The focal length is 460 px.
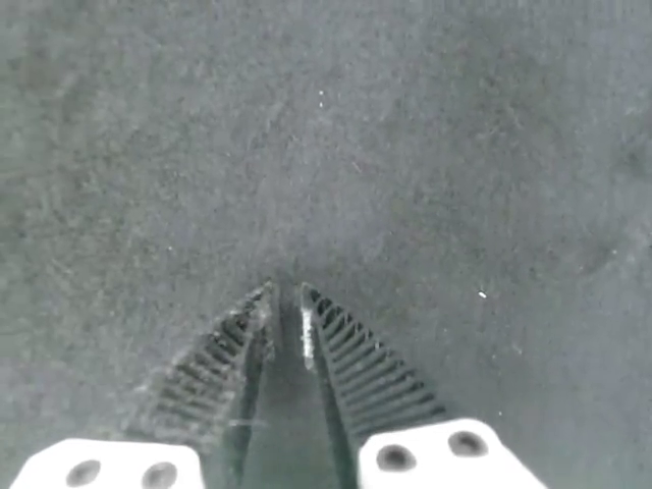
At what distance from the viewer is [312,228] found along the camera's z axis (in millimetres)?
131

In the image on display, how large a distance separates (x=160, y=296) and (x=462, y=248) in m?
0.089

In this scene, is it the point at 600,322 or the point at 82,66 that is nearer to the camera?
the point at 82,66

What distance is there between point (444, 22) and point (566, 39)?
4.3 centimetres

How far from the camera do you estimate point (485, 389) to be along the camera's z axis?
145mm

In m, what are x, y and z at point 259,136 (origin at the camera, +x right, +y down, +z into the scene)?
(-0.021, -0.030, 0.127)

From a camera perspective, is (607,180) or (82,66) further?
(607,180)

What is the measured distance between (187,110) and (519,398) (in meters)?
0.132

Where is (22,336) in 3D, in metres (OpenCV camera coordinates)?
(-0.079, 0.023, 0.116)

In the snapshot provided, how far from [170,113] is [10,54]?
0.040 meters

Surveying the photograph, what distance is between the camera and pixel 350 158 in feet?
0.437

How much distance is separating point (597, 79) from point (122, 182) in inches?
5.88

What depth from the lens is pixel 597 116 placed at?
0.496ft

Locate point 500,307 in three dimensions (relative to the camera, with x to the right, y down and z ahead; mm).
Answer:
(52, 20, 145)

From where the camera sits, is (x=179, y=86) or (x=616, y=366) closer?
(x=179, y=86)

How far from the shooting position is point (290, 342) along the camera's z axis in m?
0.126

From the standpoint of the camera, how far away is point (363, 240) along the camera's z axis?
135mm

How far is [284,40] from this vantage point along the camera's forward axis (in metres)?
0.128

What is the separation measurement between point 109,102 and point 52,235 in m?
0.037

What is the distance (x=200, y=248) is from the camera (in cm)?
12.5

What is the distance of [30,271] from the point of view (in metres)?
0.116
